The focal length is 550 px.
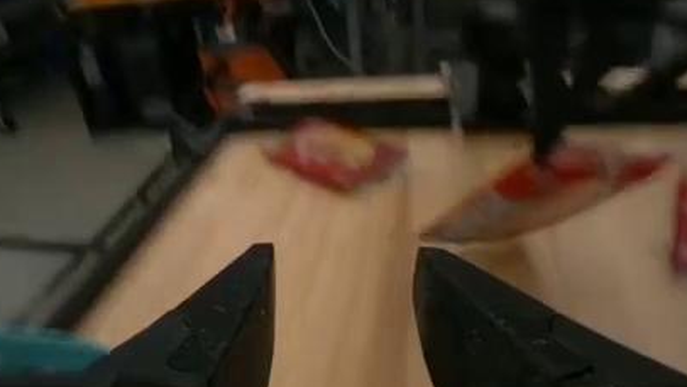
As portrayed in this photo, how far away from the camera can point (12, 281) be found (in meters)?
1.946

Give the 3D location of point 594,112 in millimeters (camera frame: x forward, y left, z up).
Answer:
(668, -296, 97)

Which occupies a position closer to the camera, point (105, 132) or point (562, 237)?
point (562, 237)

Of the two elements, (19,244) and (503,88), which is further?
(19,244)

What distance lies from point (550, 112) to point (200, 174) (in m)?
0.452

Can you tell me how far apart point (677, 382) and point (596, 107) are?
0.671m

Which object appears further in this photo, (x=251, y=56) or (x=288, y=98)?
(x=251, y=56)

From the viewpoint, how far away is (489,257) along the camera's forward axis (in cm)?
48.1

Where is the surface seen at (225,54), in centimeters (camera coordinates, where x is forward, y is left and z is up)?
(268.1, 59.0, 69.3)

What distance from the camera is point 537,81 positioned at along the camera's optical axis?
31.9 centimetres

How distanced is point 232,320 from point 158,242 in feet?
1.655

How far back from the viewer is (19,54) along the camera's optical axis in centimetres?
344.3

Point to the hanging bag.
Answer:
(545,190)

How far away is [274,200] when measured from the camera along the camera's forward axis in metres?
0.595

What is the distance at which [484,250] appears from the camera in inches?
19.21

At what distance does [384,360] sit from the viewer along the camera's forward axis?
1.288 feet

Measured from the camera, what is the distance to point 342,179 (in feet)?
1.946
